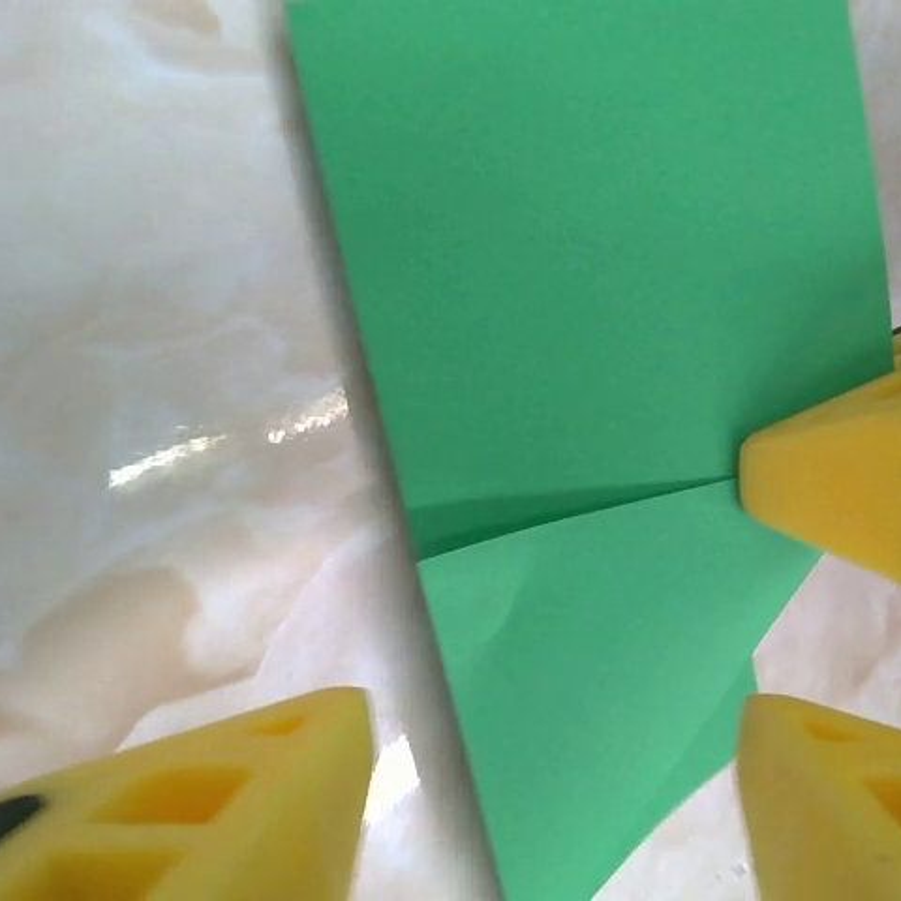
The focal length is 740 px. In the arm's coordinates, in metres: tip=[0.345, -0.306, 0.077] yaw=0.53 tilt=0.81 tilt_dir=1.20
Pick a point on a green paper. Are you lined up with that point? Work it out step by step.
Green paper: pixel (603, 689)
Going straight down, the gripper lands at: (357, 640)
Offset right in the picture ≈ 0.043 m
Offset up in the picture ≈ -0.012 m
Picture right, in the arm's axes = (cos(yaw), sin(yaw)) = (cos(0.53), sin(0.53)) = (0.863, 0.506)
Picture up, in the arm's axes = (-sin(yaw), cos(yaw)) = (-0.506, 0.863)
Move = offset right × picture right + offset up × picture up = 0.043 × (0.863, 0.506) + (-0.012) × (-0.506, 0.863) = (0.043, 0.011) m
Goal = tip + move = (0.345, -0.306) + (0.043, 0.011) = (0.388, -0.295) m
Distance to move = √(0.043² + 0.011²) = 0.044 m
Lined up (within 0.02 m)? 0.044 ≥ 0.02, so no
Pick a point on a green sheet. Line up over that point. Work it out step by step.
Green sheet: pixel (603, 205)
Going straight down, the gripper lands at: (357, 640)
Offset right in the picture ≈ 0.029 m
Offset up in the picture ≈ 0.079 m
Picture right, in the arm's axes = (cos(yaw), sin(yaw)) = (cos(0.53), sin(0.53)) = (0.863, 0.506)
Picture up, in the arm's axes = (-sin(yaw), cos(yaw)) = (-0.506, 0.863)
Move = offset right × picture right + offset up × picture up = 0.029 × (0.863, 0.506) + 0.079 × (-0.506, 0.863) = (-0.015, 0.083) m
Goal = tip + move = (0.345, -0.306) + (-0.015, 0.083) = (0.330, -0.223) m
Distance to move = √((-0.015)² + 0.083²) = 0.084 m
Already lined up (within 0.02 m)? 0.084 ≥ 0.02, so no
